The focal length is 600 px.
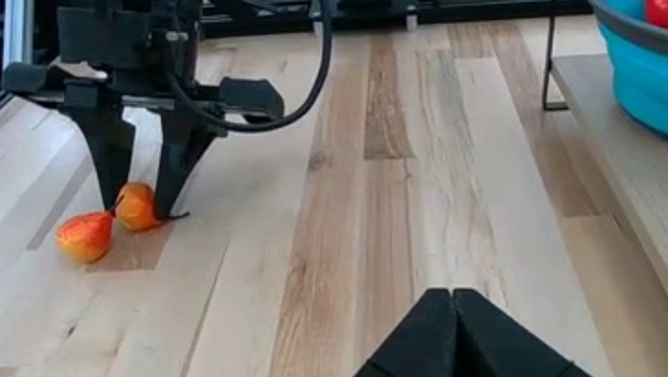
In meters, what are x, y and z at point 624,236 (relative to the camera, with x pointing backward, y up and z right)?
(-0.362, -0.031, 0.186)

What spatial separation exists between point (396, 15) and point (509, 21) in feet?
0.435

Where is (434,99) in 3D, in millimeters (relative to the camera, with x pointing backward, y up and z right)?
(-540, 80, 92)

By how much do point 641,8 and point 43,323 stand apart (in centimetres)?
44.5

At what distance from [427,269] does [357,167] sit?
5.10 inches

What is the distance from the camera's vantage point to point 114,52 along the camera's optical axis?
38.1 cm

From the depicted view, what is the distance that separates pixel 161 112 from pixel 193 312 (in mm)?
140

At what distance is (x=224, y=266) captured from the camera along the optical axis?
15.26 inches

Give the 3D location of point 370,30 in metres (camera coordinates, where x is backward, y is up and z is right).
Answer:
(-0.699, 0.183, 0.044)

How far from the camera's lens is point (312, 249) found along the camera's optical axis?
39.0 cm

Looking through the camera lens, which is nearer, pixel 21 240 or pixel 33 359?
pixel 33 359

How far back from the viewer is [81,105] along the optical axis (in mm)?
412

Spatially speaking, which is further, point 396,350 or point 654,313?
point 654,313

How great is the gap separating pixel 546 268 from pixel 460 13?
16.83 inches

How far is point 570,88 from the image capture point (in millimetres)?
433

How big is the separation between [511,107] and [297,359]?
31.1 centimetres

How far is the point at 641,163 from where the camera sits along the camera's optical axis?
1.121 ft

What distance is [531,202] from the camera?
1.320ft

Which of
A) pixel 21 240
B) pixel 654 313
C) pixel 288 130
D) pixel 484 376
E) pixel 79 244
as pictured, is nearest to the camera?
pixel 484 376

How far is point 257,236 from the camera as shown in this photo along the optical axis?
408mm

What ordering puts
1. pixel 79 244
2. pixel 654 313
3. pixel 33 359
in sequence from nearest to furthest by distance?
pixel 654 313
pixel 33 359
pixel 79 244

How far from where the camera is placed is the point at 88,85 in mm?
412
